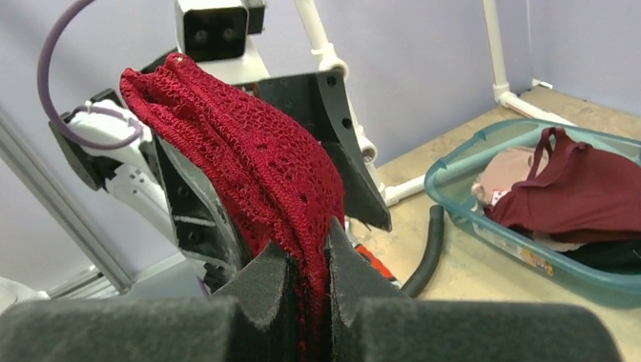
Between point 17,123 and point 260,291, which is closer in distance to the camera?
point 260,291

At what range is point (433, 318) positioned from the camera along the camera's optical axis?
0.109 feet

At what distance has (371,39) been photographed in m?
0.818

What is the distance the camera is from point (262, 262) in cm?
9.8

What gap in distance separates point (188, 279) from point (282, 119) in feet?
2.463

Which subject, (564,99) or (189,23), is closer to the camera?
(189,23)

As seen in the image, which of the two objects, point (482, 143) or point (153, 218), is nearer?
point (153, 218)

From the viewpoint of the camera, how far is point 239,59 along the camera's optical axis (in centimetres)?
28.3

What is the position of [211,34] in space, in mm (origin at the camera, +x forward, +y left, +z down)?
(260, 69, -92)

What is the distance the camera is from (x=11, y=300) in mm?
726

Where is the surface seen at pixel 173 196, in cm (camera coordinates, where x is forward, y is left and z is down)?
(25.2, 9.0, 1.0)

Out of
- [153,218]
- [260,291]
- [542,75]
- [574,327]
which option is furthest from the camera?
[542,75]

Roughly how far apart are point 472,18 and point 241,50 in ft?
2.423

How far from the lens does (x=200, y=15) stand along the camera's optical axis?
0.247 metres

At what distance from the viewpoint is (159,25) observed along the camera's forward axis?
2.238ft

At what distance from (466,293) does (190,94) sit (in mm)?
546

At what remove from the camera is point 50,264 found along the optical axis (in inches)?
33.50

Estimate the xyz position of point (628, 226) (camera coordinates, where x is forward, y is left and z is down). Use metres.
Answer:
(0.465, -0.346, 0.051)

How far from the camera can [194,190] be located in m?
0.244

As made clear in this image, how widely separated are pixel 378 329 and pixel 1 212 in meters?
0.961

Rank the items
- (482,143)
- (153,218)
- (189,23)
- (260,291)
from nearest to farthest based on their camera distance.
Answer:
(260,291) < (189,23) < (153,218) < (482,143)

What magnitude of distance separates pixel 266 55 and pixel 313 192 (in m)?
0.693

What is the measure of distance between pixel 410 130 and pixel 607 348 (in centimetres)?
93.3
